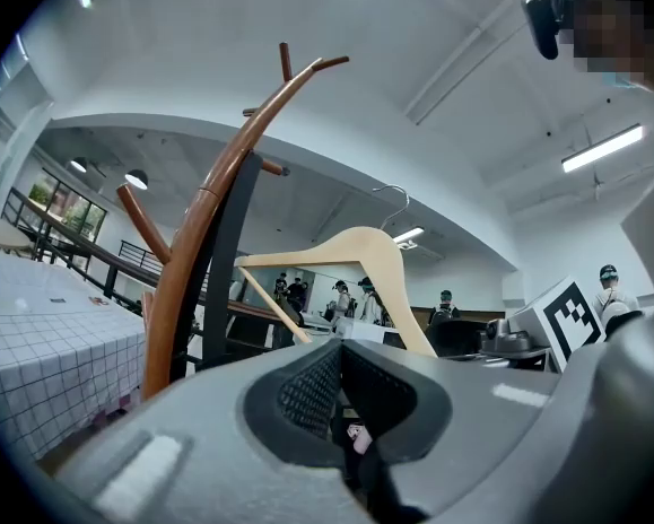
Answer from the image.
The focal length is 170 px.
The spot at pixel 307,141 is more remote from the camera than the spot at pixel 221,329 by 0.967 meters.
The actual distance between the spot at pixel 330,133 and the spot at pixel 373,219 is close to 2.897 meters.
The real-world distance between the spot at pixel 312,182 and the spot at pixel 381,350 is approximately 3.566 meters.
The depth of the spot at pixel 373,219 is 3.919 meters.
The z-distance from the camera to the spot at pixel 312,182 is 3.231 meters.
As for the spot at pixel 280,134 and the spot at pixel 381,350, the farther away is the spot at pixel 280,134.
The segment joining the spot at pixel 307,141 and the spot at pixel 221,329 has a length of 1.395 meters.
